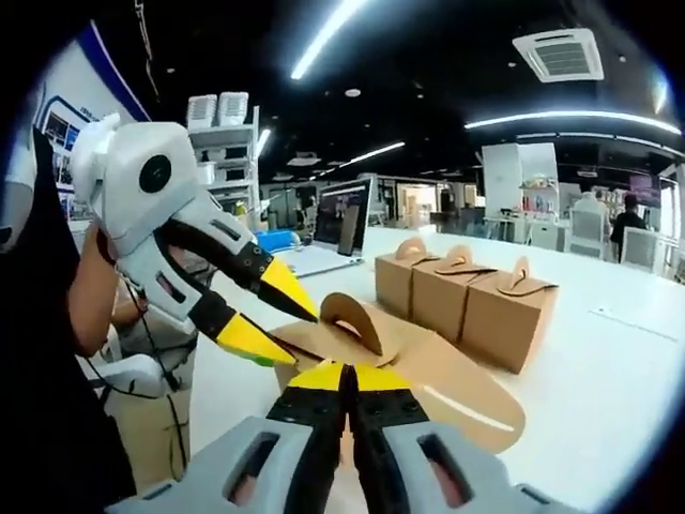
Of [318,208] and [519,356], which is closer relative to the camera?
[519,356]

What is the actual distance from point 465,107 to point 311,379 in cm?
415.1

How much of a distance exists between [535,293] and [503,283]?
4.4 cm

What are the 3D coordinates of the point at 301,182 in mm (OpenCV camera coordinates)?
(-1200, -1963, 5508)

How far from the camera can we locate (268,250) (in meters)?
1.052

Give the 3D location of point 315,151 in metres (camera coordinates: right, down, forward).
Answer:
(-0.792, -2.603, 5.009)

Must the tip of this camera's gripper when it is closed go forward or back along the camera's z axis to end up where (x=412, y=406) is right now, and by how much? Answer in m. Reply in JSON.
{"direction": "back", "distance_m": 0.061}

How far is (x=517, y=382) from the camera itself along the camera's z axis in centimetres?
16.1

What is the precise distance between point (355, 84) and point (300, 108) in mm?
1122

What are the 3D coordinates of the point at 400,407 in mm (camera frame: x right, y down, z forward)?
(19, 53, 66)

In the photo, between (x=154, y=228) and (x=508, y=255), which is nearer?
(x=154, y=228)

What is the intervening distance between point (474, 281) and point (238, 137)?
8.335ft

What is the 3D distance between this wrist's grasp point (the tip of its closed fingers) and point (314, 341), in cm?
4.2

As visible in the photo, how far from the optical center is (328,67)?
2.030 m

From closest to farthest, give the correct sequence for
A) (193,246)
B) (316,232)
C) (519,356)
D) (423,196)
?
(193,246) → (519,356) → (316,232) → (423,196)

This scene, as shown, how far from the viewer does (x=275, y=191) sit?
5.455 metres

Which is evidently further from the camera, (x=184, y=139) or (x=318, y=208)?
(x=318, y=208)

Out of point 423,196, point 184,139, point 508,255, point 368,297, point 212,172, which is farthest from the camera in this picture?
point 423,196

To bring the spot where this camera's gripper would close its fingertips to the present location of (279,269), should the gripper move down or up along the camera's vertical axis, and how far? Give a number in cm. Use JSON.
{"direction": "up", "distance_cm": 4.8}

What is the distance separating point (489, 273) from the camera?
25.7cm

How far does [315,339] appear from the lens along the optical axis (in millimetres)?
152

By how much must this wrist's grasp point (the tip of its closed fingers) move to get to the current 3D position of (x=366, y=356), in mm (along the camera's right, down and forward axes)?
(1, 6, 5)

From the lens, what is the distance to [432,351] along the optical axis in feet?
0.430

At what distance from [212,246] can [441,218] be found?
213.43 inches

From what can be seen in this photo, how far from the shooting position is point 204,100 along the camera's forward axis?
1.544m

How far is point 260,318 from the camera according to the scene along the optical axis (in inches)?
14.45

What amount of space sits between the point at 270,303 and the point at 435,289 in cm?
21.8
